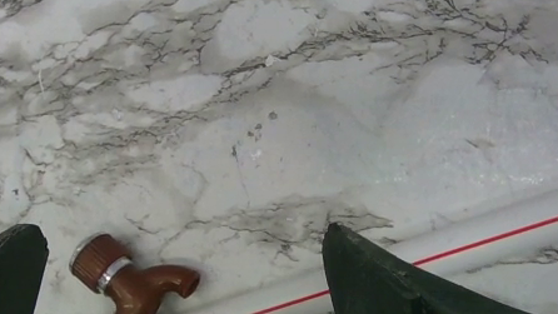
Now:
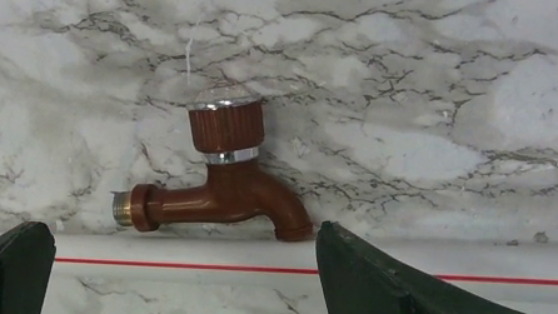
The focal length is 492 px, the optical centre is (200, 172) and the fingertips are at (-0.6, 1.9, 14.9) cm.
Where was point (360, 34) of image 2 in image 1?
[133, 29]
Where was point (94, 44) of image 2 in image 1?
out of view
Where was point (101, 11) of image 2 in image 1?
out of view
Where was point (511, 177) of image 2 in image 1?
[242, 83]
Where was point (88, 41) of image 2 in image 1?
out of view
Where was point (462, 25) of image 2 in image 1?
[187, 2]
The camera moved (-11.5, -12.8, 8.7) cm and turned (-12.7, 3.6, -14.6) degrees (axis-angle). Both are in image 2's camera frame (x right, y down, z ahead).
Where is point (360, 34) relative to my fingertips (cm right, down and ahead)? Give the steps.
In image 1: (133, 29)
Lens distortion: small
Without the rotation = (133, 29) rotated by (12.7, -3.6, 14.6) degrees = (151, -119)
Shift in x = 151 − 360 = -209 px
Pixels from centre = 151 − 200 = -49 px
Depth = (focal length × move right − pixels from centre × move ahead) / shift = (492 × (-11.5) − (-49) × 8.7) / (-209) = (-5658 − (-426.3)) / (-209) = -5231.7 / (-209) = 25.0 cm
Right of the camera = (x − centre x) × depth / focal length = (360 − 200) × 25.0 / 492 = 8.1 cm
Down from the camera = (y − centre y) × depth / focal length = (34 − 172) × 25.0 / 492 = -7.0 cm
From the fingertips = (right, down, depth) − fingertips = (8.1, -7.0, 25.0) − (-0.6, 1.9, 14.9) = (8.7, -8.9, 10.1) cm
Between the fingers? no
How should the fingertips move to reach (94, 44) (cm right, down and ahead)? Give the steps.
In image 1: out of view, so can't triangulate
Depth ≈ 29.9 cm
Right of the camera = (x − centre x) × depth / focal length = (94 − 200) × 29.9 / 492 = -6.4 cm
Down from the camera = (y − centre y) × depth / focal length = (44 − 172) × 29.9 / 492 = -7.8 cm
From the fingertips = (right, down, depth) − fingertips = (-6.4, -7.8, 29.9) − (-0.6, 1.9, 14.9) = (-5.8, -9.7, 15.0) cm
Between the fingers? no
